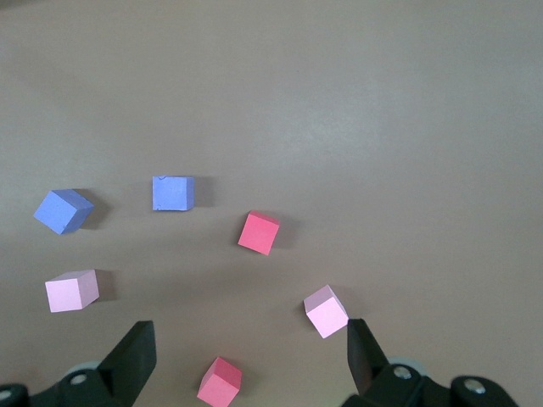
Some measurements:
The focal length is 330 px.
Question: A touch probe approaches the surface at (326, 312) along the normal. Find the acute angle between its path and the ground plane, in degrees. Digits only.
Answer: 87

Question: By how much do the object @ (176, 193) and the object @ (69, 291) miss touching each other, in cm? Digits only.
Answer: 19.1

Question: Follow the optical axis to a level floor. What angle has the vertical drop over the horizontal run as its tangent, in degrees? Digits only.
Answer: 84

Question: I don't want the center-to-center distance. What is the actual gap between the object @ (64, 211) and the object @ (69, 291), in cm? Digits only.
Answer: 7.8

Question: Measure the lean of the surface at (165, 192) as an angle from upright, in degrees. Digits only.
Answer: 89

